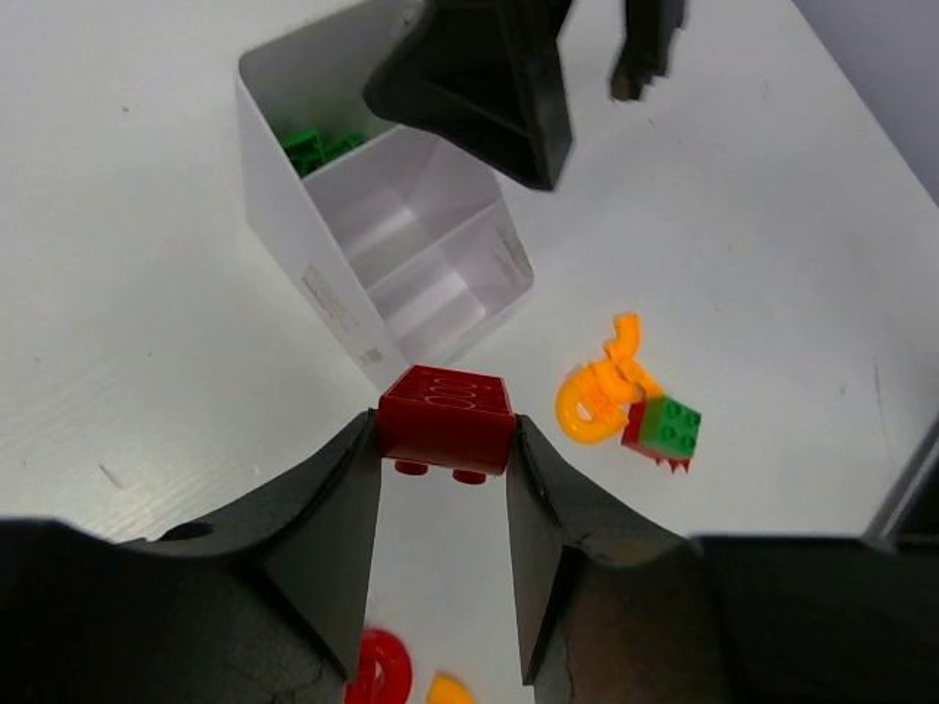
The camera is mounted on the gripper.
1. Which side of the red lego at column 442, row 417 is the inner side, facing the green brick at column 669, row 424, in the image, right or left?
Right.
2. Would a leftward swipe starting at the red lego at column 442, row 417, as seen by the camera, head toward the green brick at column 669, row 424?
No.
